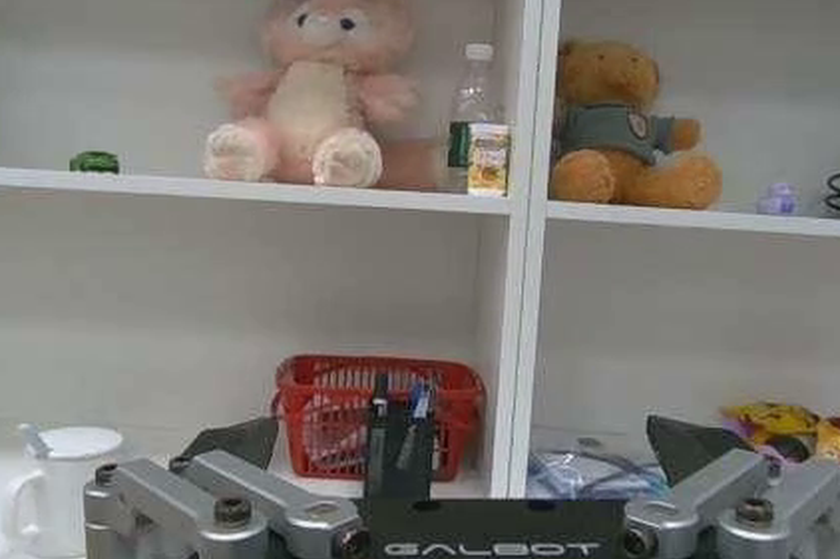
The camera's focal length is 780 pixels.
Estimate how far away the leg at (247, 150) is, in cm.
86.8
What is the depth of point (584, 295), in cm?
109.5
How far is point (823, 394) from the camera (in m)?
1.132
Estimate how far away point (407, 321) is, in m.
1.082
